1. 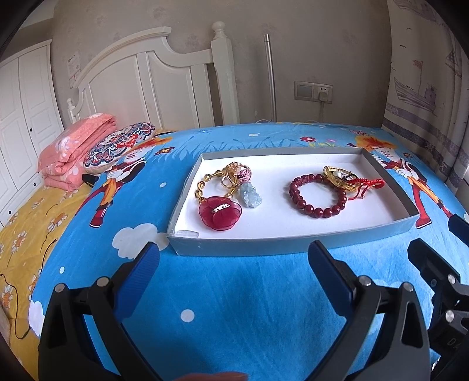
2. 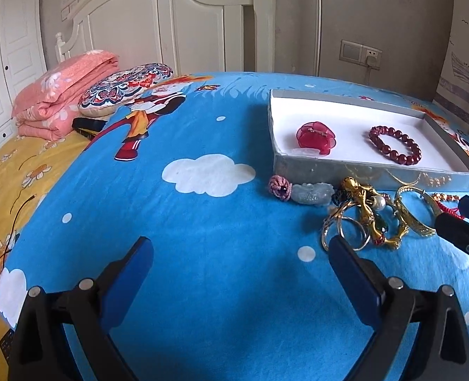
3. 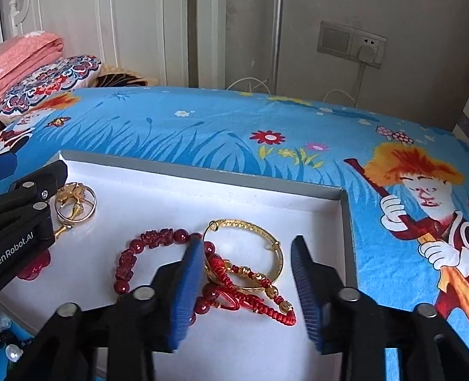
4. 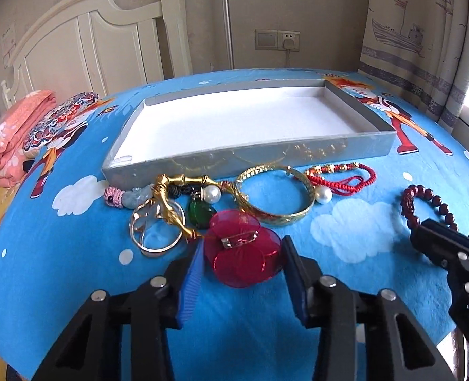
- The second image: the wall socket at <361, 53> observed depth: 59cm.
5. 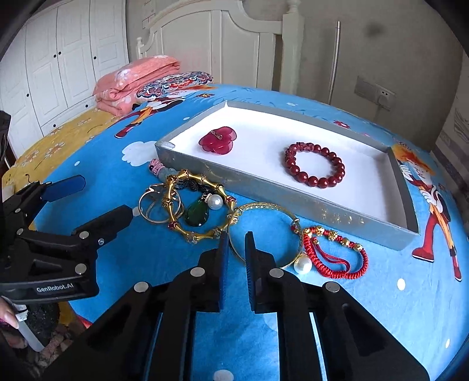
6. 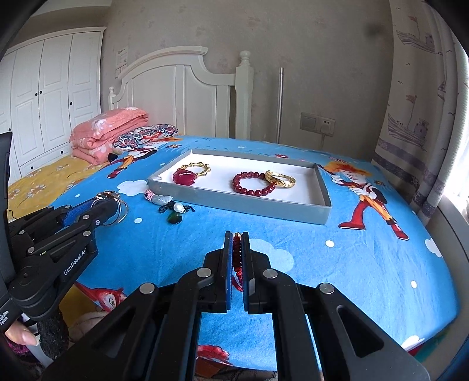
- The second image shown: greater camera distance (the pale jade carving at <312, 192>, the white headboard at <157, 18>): The white headboard.
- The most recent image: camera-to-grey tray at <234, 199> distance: 25cm.
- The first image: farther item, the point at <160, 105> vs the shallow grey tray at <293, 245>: The point at <160, 105>.
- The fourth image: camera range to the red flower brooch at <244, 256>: 10cm.
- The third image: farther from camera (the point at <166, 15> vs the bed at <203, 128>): The point at <166, 15>.
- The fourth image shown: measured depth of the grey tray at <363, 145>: 17cm.
